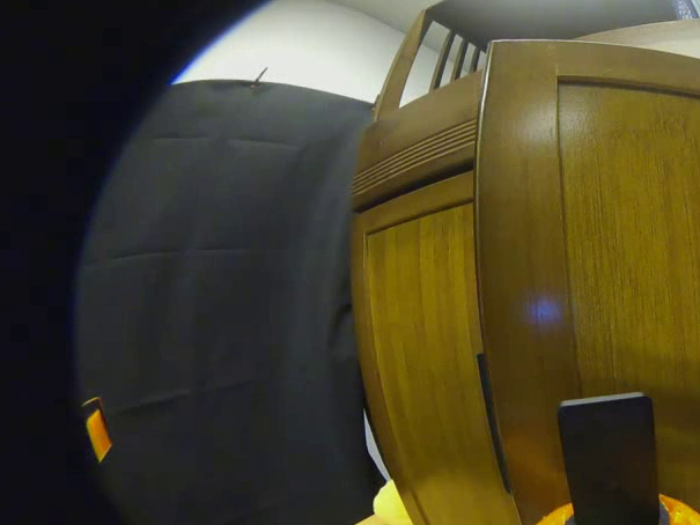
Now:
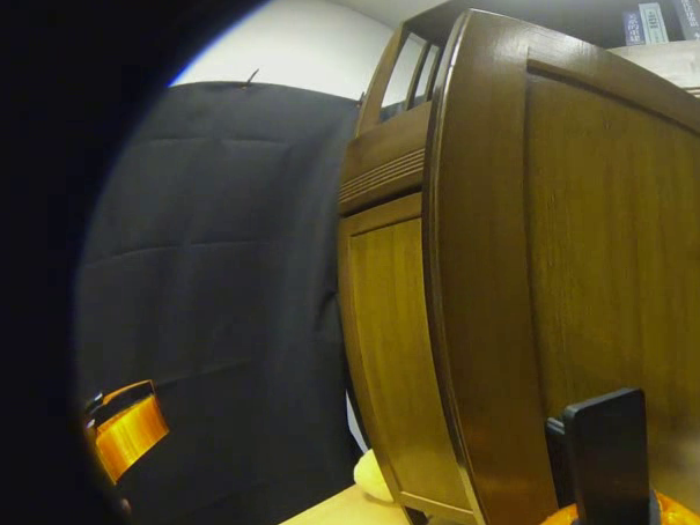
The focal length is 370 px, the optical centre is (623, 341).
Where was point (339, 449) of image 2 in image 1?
[357, 476]
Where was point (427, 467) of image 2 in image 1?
[459, 501]
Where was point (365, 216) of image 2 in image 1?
[383, 210]
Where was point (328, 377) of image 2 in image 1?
[343, 398]
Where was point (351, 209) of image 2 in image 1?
[366, 203]
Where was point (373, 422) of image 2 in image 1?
[394, 451]
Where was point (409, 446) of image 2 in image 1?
[436, 478]
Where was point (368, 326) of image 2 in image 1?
[388, 340]
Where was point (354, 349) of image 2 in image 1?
[371, 368]
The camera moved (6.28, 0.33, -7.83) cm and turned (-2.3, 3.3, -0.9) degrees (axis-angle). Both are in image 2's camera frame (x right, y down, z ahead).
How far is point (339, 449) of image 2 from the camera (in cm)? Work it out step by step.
In image 1: (357, 476)
Lens distortion: too large to triangulate
Estimated depth ≈ 74.5 cm
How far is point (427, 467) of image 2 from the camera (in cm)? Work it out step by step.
In image 1: (459, 501)
Lens distortion: too large to triangulate
Estimated depth ≈ 46.3 cm
